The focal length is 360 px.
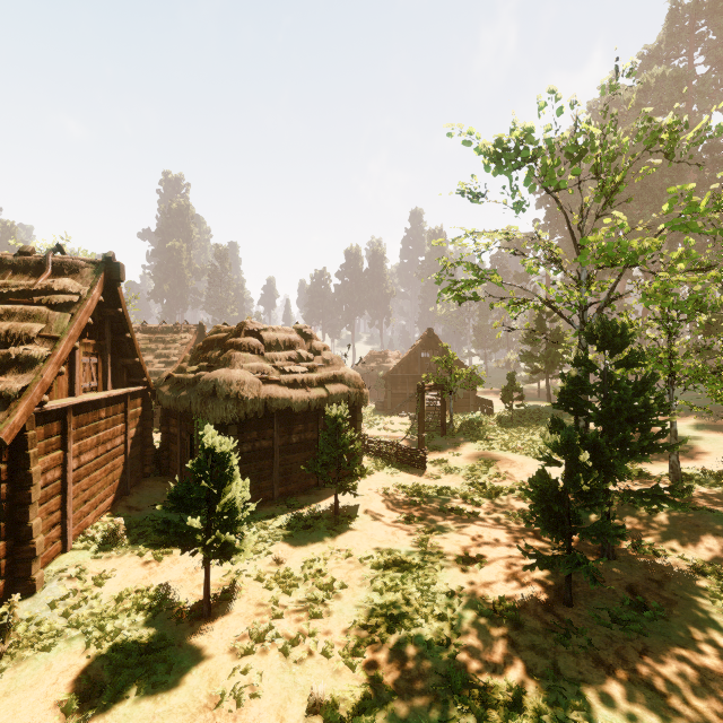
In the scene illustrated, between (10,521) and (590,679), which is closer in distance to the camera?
(590,679)

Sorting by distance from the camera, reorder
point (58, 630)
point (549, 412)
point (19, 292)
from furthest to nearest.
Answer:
1. point (549, 412)
2. point (19, 292)
3. point (58, 630)

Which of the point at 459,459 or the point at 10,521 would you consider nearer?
the point at 10,521

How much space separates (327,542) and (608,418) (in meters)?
7.94

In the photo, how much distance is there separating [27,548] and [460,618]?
347 inches

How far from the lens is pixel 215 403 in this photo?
11.3 m

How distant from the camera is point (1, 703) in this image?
5.35 meters

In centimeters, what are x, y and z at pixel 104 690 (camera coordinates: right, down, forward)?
(-395, 507, 556)

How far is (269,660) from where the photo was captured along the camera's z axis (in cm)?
614

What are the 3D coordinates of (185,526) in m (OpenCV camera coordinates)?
(-3.43, 3.23, 7.05)

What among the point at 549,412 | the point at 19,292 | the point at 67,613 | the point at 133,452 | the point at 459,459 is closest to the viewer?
the point at 67,613

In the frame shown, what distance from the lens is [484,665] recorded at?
6000mm

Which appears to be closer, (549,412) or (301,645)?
(301,645)

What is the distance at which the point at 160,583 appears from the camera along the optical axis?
816 cm

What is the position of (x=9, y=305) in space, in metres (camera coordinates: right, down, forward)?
(-8.79, -1.40, 9.03)

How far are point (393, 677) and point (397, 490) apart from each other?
8850 millimetres

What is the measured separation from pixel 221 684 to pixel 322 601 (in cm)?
237

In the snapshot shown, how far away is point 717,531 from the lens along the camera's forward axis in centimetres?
986

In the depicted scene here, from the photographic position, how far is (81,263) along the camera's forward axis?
10688 millimetres

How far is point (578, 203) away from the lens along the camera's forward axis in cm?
5191

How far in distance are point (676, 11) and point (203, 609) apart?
80.9 m

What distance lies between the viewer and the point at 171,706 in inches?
210

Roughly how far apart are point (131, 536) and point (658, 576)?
13412 millimetres
